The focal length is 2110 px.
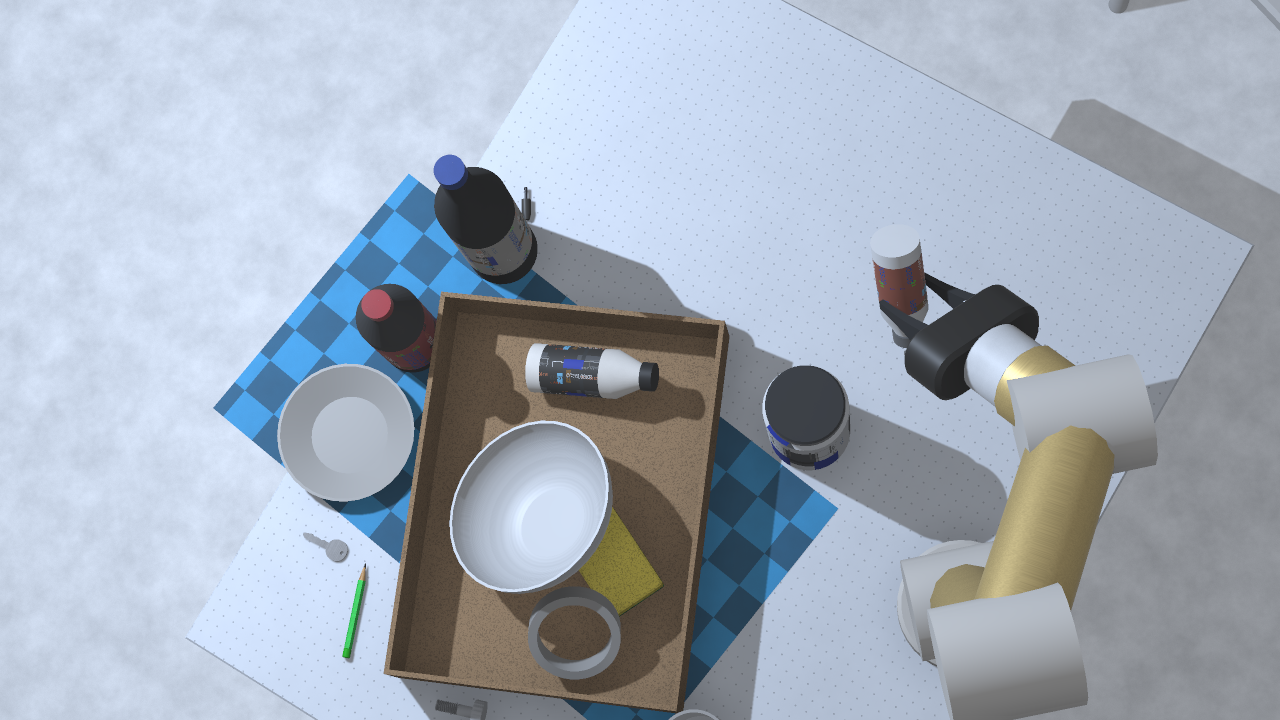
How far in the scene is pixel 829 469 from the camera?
2.199 m

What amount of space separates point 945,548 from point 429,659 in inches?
21.56

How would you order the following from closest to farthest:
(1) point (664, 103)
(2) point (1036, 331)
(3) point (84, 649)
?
(2) point (1036, 331), (1) point (664, 103), (3) point (84, 649)

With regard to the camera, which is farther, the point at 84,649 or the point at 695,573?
the point at 84,649

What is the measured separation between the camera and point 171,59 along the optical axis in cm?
325.8

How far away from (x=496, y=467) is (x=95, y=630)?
3.666ft

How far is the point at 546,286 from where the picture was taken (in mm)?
2272

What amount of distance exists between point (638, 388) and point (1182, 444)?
3.615 ft

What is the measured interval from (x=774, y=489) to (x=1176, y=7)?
1290 mm

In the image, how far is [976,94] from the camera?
3.109 meters

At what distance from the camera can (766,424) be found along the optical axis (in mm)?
2081

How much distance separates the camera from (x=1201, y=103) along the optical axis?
3070 millimetres

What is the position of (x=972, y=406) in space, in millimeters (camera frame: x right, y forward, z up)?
(347, 2197, -49)

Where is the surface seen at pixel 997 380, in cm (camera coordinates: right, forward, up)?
(32.0, 188.3, -1.8)

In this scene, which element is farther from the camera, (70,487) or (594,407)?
(70,487)

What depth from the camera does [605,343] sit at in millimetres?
2249

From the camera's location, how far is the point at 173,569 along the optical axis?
309.3 cm

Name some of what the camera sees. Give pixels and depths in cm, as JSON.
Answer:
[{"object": "bolt", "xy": [463, 709], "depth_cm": 216.9}, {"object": "bottle", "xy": [900, 274], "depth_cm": 197.3}]
